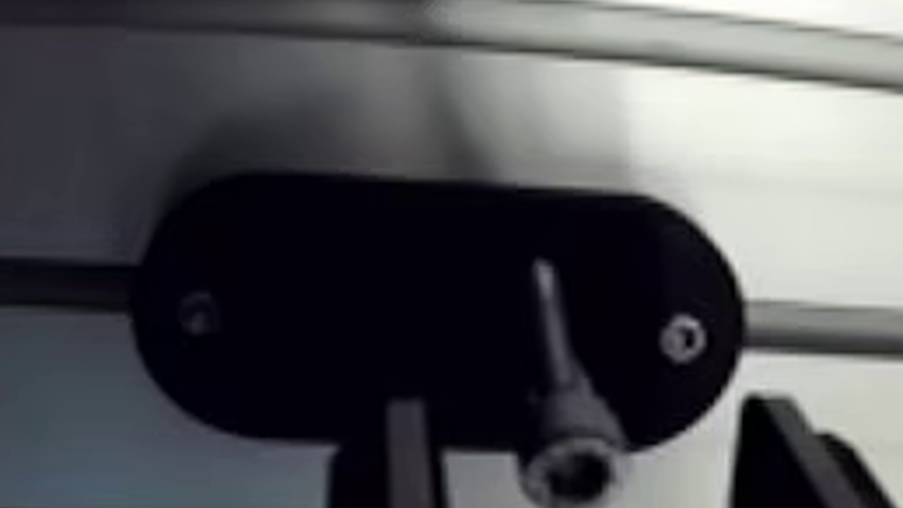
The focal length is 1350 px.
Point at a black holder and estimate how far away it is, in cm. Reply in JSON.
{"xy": [439, 306], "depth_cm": 22.0}
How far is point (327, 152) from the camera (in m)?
0.225
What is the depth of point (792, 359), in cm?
23.9
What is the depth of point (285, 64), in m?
0.219
